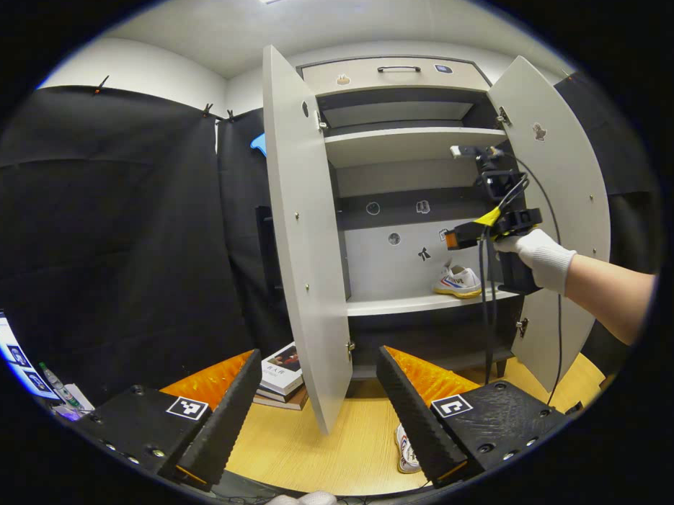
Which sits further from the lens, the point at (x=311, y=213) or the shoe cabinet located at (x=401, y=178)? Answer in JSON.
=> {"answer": "shoe cabinet located at (x=401, y=178)"}
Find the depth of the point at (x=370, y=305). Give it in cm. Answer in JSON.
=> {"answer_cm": 49.3}
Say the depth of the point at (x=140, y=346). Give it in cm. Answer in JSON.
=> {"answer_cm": 46.7}
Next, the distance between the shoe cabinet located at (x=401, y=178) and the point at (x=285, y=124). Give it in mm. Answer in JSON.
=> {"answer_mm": 480}
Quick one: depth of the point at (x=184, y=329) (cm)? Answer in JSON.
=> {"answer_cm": 63.6}
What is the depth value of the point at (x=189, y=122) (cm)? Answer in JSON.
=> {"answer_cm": 63.7}
